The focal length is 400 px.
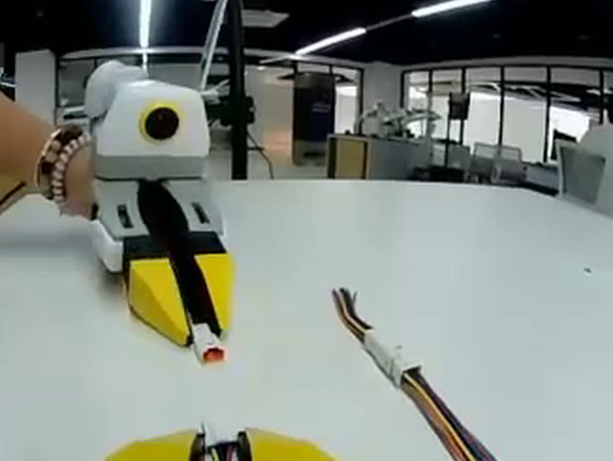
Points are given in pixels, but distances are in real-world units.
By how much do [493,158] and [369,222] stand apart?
522.4 centimetres

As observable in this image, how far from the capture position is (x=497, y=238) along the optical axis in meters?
0.429

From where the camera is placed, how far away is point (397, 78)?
20.333 ft

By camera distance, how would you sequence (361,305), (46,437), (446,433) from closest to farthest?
(46,437) → (446,433) → (361,305)

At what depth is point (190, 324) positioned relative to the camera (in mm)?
181

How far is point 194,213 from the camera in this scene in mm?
238

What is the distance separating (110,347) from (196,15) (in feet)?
18.407

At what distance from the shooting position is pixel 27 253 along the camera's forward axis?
27.1 cm

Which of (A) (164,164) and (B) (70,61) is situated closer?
(A) (164,164)

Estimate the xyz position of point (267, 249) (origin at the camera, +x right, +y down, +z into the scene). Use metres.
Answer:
(-0.031, 0.015, 0.321)

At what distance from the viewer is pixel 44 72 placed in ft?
15.581

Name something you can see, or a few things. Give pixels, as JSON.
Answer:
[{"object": "spare cable", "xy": [416, 405]}]

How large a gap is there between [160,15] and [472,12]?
4.219m

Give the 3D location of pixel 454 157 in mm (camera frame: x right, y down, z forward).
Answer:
(2057, -1004, 5134)

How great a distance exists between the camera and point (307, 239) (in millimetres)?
356

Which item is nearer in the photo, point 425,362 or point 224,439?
point 224,439

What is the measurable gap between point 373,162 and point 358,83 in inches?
72.47

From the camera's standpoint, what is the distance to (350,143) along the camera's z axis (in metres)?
5.158
